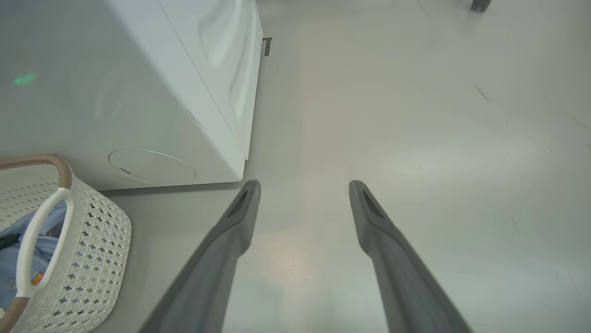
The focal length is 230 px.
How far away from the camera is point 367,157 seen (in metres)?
0.391

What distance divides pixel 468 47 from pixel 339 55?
301 mm

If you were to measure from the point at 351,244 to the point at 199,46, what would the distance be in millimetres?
310

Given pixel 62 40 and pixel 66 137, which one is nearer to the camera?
pixel 62 40

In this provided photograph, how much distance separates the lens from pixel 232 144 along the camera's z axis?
0.332m

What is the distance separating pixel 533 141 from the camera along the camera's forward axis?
14.42 inches

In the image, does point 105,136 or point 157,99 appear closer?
point 157,99

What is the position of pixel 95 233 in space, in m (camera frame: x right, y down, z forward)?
(-0.252, 0.065, 0.279)

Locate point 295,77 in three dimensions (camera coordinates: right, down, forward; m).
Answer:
(0.003, -0.247, 0.527)

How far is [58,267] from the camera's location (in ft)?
0.738

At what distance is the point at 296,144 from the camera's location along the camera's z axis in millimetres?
425

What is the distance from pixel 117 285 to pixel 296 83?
1.621ft

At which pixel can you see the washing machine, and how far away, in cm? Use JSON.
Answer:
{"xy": [138, 93], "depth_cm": 20.4}

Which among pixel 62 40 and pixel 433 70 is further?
pixel 433 70

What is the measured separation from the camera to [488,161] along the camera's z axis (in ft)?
1.174

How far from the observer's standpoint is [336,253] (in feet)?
1.035

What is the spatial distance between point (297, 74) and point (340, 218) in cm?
36.9

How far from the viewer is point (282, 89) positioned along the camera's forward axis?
510 millimetres
